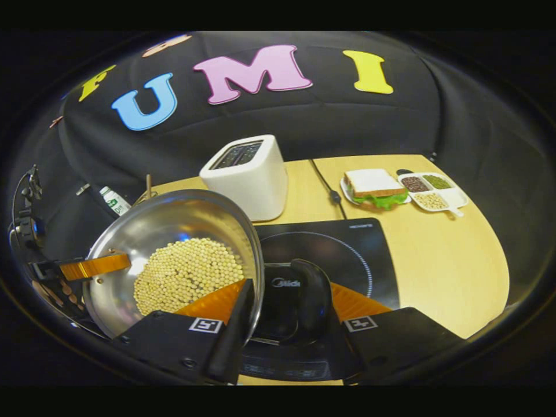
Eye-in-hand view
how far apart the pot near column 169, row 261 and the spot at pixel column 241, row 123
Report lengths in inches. 22.0 inches
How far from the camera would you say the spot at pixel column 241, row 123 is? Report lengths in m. 0.550 meters
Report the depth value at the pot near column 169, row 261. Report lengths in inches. 7.9 inches
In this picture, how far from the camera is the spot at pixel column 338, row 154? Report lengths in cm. 62.4 centimeters
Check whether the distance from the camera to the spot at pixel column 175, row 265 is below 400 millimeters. yes
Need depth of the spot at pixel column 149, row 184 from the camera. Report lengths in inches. 14.8 inches
